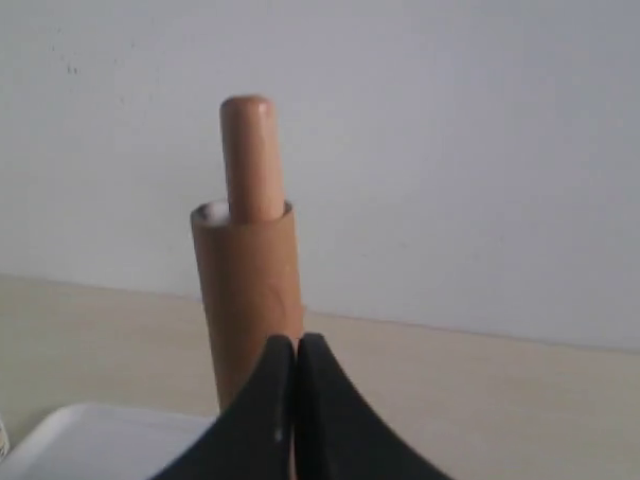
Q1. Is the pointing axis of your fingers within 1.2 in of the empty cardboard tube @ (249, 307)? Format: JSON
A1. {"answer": false}

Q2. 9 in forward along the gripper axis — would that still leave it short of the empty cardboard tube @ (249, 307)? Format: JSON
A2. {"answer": false}

